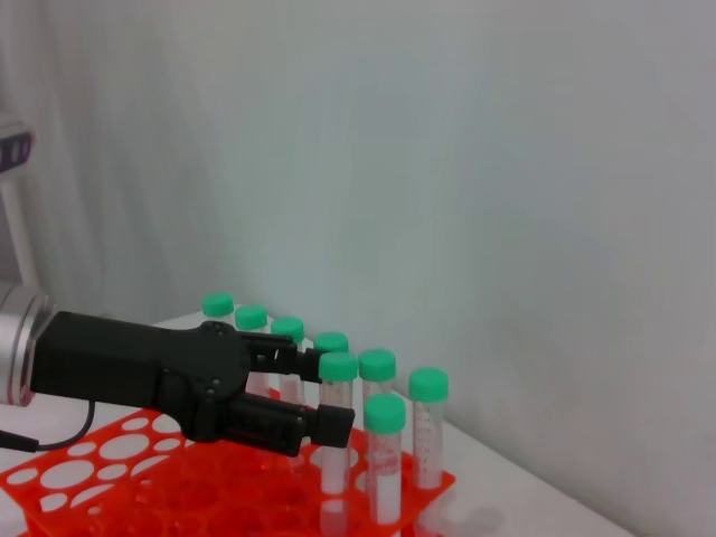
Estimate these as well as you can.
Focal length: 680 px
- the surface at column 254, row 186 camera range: 60 cm
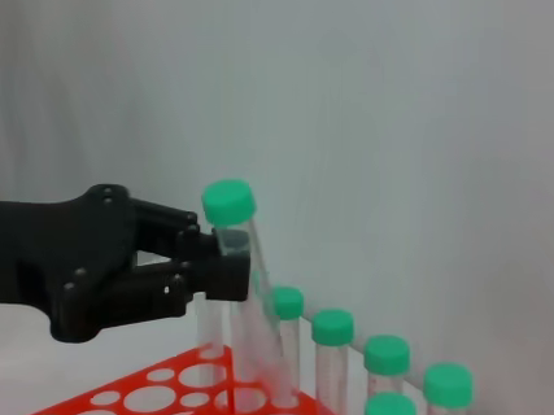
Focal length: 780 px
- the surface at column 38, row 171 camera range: 90 cm
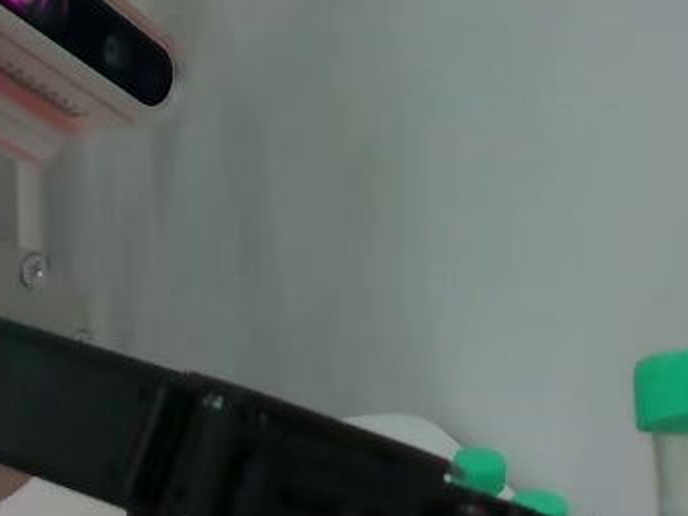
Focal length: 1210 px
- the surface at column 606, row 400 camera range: 54 cm
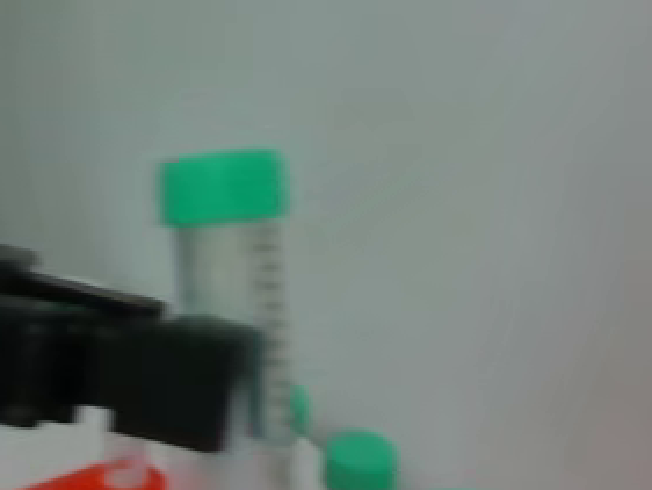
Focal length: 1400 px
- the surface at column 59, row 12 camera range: 66 cm
